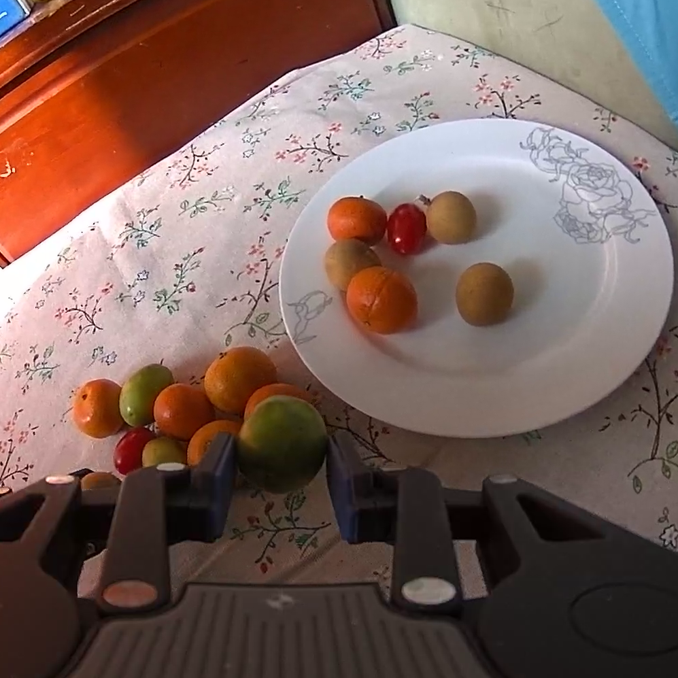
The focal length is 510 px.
**Question:** If the tangerine at (381, 300) rested centered on top of the white plate at (566, 219), would it hide the white plate at (566, 219) from a camera looking straight down?
**Answer:** no

**Question:** Suppose the green fruit at (147, 383) is pushed on its right side, camera view. Does it slide toward the tangerine at (381, 300)?
**Answer:** no

**Question:** To pass between the green fruit at (147, 383) and the tangerine at (381, 300) without going around either, which side of the tangerine at (381, 300) should the fingers skim past, left or right?
**Answer:** left

**Question:** Suppose a robot must pull the white plate at (566, 219), not push it, so it ends up further off-centre in the image. Which side of the white plate at (566, 219) should the gripper hold, right or left?
**Answer:** right

**Question:** Holding which one near the lens would let the robot see less of the scene, the tangerine at (381, 300) or the white plate at (566, 219)?
**Answer:** the white plate

